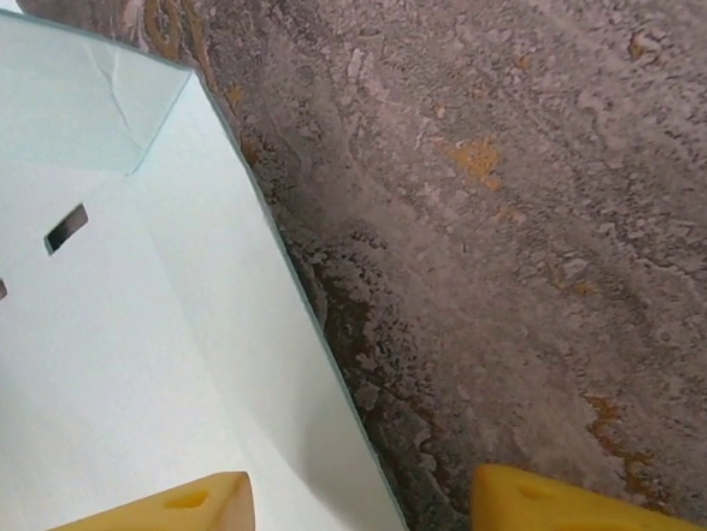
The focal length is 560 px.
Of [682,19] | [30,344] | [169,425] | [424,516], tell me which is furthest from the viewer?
[30,344]

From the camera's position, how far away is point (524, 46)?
90 millimetres

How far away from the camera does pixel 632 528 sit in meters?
0.068

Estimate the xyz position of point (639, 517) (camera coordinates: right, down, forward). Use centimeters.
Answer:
(3.7, 3.3, 7.0)

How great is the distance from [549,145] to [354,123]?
0.036m

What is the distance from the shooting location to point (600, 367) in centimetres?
8.9

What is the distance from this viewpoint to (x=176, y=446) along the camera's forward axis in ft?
0.433

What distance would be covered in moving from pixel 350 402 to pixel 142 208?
64 millimetres

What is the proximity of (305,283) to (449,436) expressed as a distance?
41mm

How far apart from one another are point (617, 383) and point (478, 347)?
0.023m

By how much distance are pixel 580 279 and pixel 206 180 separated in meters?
0.073

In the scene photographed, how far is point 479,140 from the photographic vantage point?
0.311 ft

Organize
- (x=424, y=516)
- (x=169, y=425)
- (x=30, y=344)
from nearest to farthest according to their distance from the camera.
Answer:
(x=424, y=516)
(x=169, y=425)
(x=30, y=344)

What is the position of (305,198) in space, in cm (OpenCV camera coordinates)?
(-1.0, -1.3, 11.1)

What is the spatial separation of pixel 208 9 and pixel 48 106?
4.0 centimetres

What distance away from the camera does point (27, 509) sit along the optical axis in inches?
6.49

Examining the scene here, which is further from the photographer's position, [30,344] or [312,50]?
[30,344]

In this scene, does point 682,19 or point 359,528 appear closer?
point 682,19

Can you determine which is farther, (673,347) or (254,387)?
(254,387)

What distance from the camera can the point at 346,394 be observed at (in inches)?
4.29

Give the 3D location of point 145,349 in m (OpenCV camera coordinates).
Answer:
(-0.050, 0.020, 0.133)

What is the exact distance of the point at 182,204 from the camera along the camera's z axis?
4.66 inches

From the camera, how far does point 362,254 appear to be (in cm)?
10.7
